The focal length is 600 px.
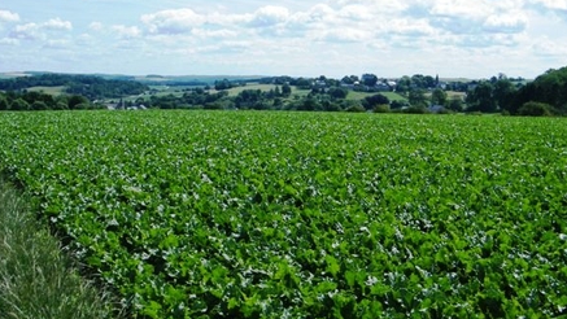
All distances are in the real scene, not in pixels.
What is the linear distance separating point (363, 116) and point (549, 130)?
67.6ft

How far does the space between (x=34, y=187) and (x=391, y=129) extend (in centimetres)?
2135

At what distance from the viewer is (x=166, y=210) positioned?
33.2ft

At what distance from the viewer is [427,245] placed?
24.7 ft

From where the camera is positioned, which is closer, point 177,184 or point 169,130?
point 177,184

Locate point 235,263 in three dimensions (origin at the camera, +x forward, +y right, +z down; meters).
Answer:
(7.35, -0.58, 1.27)

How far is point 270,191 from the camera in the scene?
11.9 meters

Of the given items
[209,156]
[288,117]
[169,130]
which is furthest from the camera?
[288,117]

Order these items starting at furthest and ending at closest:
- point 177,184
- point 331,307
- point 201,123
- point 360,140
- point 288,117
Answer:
point 288,117, point 201,123, point 360,140, point 177,184, point 331,307

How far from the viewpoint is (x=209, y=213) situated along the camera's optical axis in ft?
33.0

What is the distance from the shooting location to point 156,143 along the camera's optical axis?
22856mm

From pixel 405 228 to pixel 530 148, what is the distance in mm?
14611

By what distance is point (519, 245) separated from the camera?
783cm

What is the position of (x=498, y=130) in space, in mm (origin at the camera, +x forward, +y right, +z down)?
(30869, 11069, -1502)

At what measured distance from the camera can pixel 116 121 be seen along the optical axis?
129 ft

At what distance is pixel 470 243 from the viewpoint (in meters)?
7.94

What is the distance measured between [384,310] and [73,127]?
29.7 metres

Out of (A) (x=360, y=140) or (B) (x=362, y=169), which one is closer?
(B) (x=362, y=169)

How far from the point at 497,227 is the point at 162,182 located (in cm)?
730

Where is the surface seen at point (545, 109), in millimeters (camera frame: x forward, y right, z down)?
(69110, 30182, -5756)

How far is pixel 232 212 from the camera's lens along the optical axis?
984 centimetres

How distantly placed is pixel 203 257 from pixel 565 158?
13.8 metres

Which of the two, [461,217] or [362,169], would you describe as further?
[362,169]
